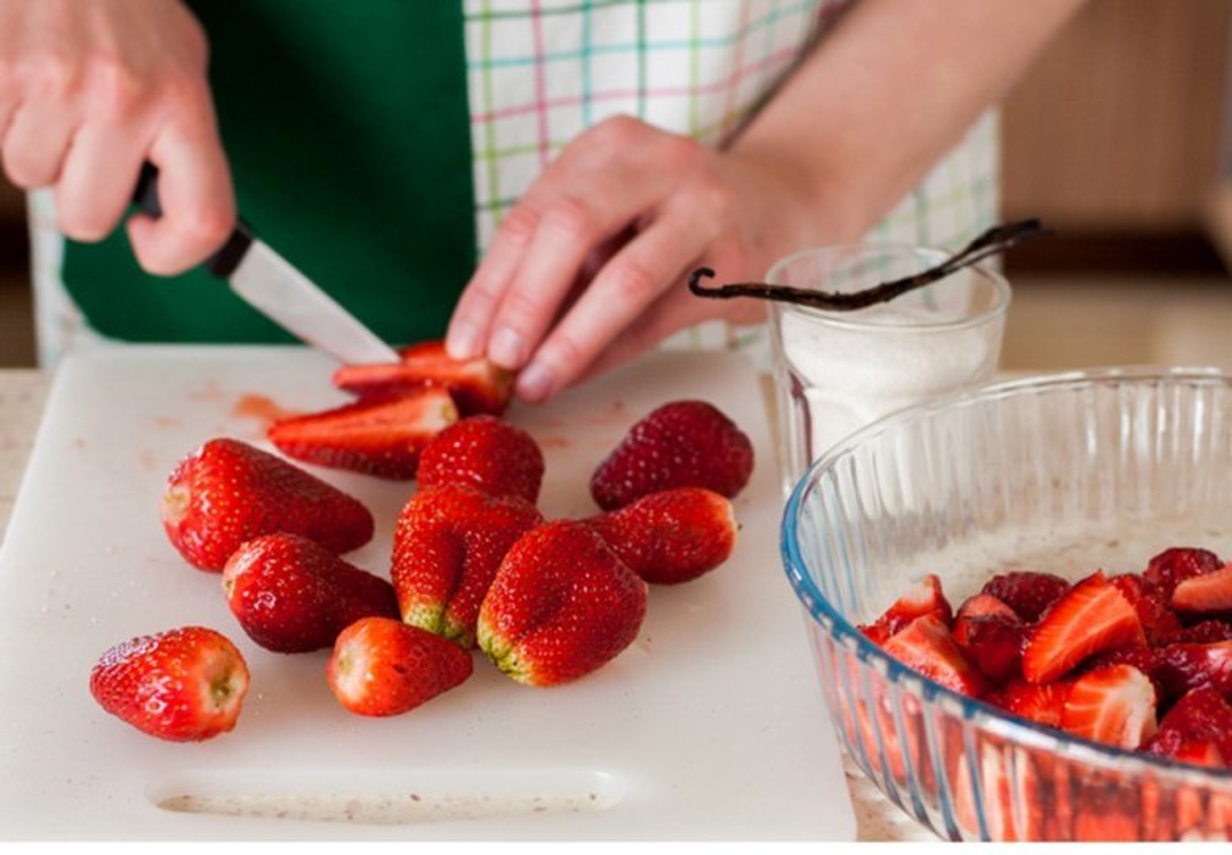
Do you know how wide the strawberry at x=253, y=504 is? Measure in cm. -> Approximately 3.3 centimeters.
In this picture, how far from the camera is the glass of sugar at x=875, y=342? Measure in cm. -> The glass of sugar at x=875, y=342 sits about 72.6 centimeters away.
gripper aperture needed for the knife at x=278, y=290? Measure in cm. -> I'd estimate 1.6 centimeters.
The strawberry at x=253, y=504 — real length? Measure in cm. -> 5.4 centimeters or so.
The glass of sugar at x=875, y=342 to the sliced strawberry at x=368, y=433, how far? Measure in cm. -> I get 14.5 centimeters.
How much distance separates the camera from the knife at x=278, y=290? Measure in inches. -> Around 32.4 inches.
